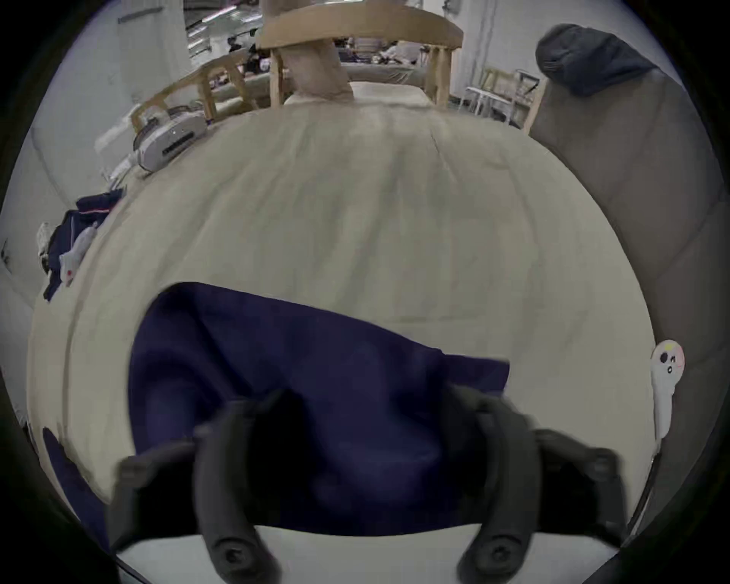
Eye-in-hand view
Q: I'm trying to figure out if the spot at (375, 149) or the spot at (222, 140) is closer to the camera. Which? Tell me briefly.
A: The spot at (375, 149), it seems.
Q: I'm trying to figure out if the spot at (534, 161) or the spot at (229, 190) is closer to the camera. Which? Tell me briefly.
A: The spot at (229, 190), it seems.
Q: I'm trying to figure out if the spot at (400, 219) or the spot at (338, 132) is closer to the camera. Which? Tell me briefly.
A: The spot at (400, 219), it seems.
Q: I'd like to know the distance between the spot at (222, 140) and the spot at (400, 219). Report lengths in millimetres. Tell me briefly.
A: Roughly 358mm in a straight line.
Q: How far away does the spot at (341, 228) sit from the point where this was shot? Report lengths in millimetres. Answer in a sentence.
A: The depth is 142mm.
